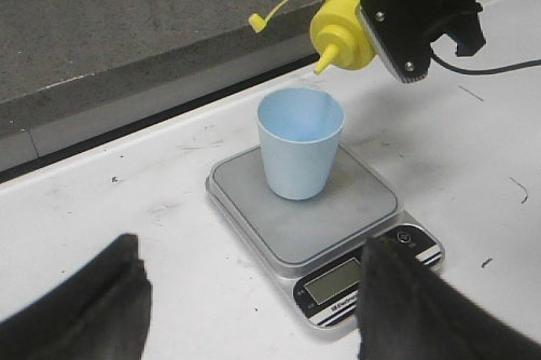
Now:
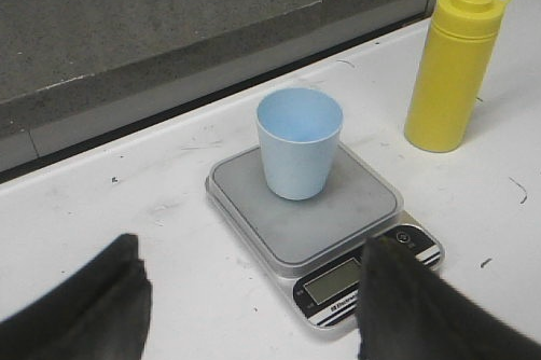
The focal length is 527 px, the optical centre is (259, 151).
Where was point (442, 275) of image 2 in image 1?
[443, 275]
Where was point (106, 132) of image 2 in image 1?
[106, 131]
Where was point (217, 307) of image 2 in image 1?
[217, 307]
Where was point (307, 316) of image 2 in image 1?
[308, 316]
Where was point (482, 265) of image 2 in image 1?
[483, 265]
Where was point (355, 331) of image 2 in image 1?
[355, 331]
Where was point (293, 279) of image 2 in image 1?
[294, 279]
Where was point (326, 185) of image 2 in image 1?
[326, 185]
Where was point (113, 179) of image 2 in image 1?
[113, 179]
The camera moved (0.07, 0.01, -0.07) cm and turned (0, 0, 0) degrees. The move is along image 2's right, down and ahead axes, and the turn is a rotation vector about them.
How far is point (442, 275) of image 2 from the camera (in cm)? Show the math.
Match in image 1: (443, 275)
Lens distortion: small
With the camera's turn undone = (443, 275) rotated by (0, 0, 0) degrees = (443, 275)
Parallax in x = 443 - 442 = 1 px, too small to triangulate
Estimated depth ≈ 46.8 cm
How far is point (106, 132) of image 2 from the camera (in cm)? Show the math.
Match in image 1: (106, 131)
Lens distortion: small
With the camera's turn undone = (106, 131) rotated by (0, 0, 0) degrees = (106, 131)
Parallax in y = 131 - 132 = -1 px, too small to triangulate
Estimated depth ≈ 60.5 cm
